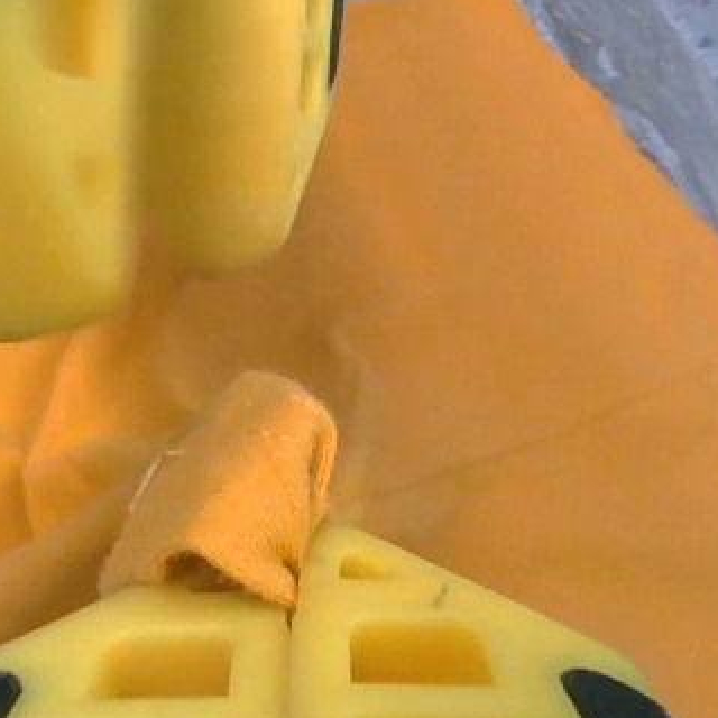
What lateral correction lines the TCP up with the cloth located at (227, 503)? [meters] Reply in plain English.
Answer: 0.006 metres left.
